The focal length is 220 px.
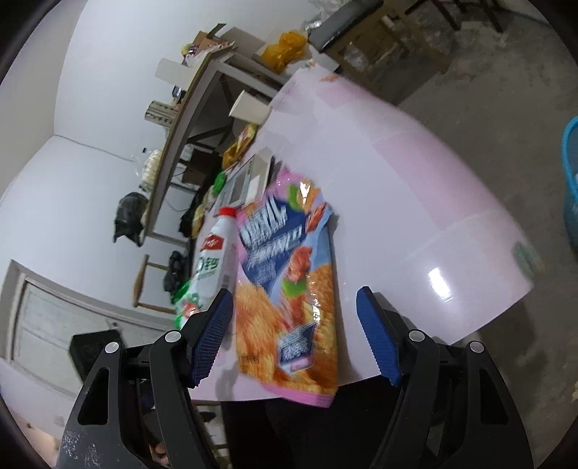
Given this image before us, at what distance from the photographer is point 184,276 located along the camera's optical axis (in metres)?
1.060

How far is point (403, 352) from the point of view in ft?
0.222

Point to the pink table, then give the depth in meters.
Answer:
[415,198], 0.113 meters

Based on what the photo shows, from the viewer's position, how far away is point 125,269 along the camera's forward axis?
55.51 inches

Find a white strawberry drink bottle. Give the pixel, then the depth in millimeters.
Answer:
(213, 260), 272 millimeters

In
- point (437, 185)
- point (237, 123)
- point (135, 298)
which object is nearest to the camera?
point (437, 185)

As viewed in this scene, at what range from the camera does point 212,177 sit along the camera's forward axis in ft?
4.190

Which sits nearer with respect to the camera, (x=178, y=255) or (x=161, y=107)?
(x=161, y=107)

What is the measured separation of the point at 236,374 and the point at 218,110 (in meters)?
1.789

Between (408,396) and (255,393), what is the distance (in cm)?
18.7

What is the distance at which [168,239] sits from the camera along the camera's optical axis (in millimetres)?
1252

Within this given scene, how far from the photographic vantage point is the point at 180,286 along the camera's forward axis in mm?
1072

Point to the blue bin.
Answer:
[571, 180]

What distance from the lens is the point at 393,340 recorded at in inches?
2.84

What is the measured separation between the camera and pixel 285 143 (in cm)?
30.7

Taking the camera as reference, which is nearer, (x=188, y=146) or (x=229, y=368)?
(x=229, y=368)

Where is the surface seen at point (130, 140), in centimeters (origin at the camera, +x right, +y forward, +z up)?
(-176.7, 172.8, 102.9)

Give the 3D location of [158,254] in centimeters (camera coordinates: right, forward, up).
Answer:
(-108.8, 151.7, -13.9)

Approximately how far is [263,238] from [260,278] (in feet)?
0.136

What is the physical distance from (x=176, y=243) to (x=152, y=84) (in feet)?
5.086
